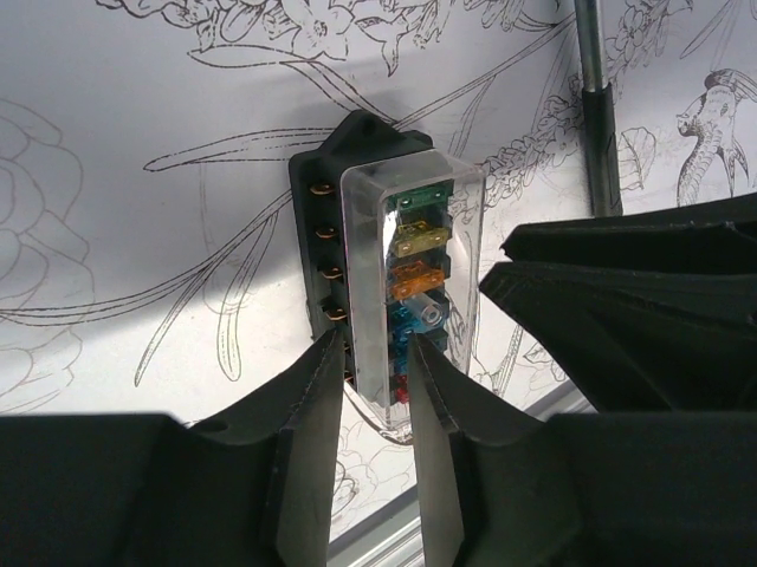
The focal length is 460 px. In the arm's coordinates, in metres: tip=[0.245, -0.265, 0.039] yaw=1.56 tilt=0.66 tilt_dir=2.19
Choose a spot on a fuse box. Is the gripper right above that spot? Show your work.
Fuse box: at (390, 260)
Spot straight below the gripper: (340, 321)
Offset right in the picture: about 0.011 m
Offset up in the picture: about 0.027 m
Picture right, in the arm's axes = (cos(yaw), sin(yaw)) = (cos(1.56), sin(1.56)) = (0.011, 1.000)
Picture up, in the arm's axes = (-sin(yaw), cos(yaw)) = (-1.000, 0.011)
Move = offset right * picture right + offset up * picture up = 0.011 * (0.011, 1.000) + 0.027 * (-1.000, 0.011) = (-0.027, 0.011) m
Target = tip + move = (0.245, -0.265) + (-0.027, 0.011) = (0.218, -0.254) m
Distance to move = sqrt((-0.027)^2 + 0.011^2) = 0.029 m
Lined up (within 0.02 m)? 0.029 >= 0.02, so no
